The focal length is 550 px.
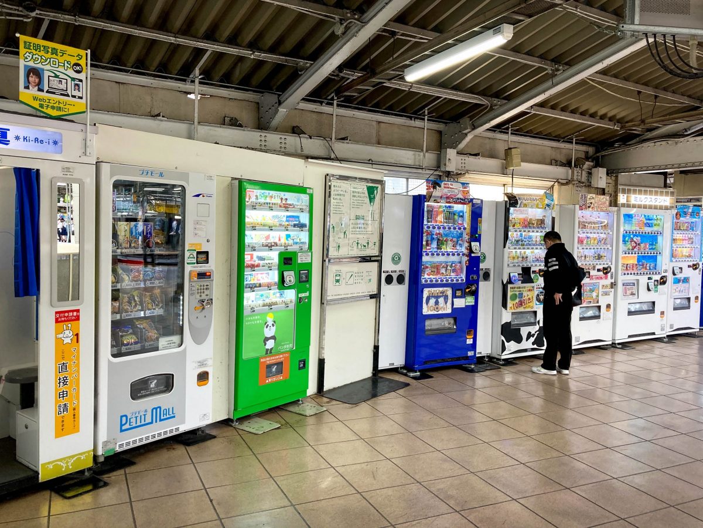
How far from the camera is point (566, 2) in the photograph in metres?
5.36

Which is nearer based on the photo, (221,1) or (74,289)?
(74,289)

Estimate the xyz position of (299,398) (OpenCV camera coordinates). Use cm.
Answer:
(-49, 128, 521)

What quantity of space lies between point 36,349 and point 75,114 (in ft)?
5.49

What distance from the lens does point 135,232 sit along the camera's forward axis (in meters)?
4.00

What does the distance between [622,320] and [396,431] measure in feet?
17.9

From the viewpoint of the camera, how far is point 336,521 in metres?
3.22

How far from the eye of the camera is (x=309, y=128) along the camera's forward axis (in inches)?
299

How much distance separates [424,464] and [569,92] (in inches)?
268

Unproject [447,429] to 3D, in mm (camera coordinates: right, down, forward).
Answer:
(840, 1446, 4793)

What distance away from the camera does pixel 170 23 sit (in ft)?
18.4

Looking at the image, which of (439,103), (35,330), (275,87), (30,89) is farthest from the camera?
(439,103)

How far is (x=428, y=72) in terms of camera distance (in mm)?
5820

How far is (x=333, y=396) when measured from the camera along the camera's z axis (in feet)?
18.2

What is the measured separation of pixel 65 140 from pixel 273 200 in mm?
1745

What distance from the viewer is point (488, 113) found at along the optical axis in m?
8.27

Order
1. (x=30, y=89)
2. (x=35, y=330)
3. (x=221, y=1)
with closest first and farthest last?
(x=30, y=89) → (x=35, y=330) → (x=221, y=1)

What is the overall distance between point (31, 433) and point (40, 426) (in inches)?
6.5

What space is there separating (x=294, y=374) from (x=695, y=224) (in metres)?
7.83

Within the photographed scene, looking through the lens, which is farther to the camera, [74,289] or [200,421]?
[200,421]

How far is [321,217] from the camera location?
546 centimetres

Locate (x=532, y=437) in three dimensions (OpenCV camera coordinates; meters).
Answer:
(1.53, 1.47, 4.64)

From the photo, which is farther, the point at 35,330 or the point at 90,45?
the point at 90,45
